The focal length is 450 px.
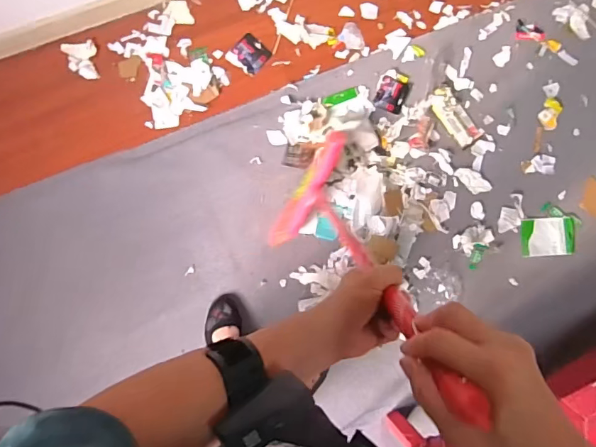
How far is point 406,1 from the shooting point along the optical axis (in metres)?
1.43

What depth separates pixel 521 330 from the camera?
4.790 ft

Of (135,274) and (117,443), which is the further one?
(135,274)

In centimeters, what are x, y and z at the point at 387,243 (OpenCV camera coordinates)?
(27.0, 6.0, 134.8)

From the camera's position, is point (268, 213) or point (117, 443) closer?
point (117, 443)

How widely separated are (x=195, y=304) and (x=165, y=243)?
0.20m

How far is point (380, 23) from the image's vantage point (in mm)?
1415

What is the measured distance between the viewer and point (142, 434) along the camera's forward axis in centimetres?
31.2

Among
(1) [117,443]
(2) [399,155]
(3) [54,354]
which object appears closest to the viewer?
(1) [117,443]

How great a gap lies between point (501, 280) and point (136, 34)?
1.36 metres

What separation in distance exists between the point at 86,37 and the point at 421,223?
3.759 ft

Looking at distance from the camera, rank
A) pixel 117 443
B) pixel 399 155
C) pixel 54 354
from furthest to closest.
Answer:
pixel 399 155 > pixel 54 354 > pixel 117 443

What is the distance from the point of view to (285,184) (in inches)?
52.86

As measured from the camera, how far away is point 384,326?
454 millimetres

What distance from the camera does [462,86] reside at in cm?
144.8

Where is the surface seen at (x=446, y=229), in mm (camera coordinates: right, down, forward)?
(473, 18, 1408)

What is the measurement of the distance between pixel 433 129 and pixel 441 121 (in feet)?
0.11

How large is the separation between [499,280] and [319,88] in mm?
843

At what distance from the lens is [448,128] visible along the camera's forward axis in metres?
1.42

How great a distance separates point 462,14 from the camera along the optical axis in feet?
4.78

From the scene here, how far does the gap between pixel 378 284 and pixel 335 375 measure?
101.8 centimetres

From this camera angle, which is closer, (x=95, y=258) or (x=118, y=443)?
(x=118, y=443)

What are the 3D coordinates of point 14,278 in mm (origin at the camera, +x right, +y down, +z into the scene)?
(-749, 144, 1234)
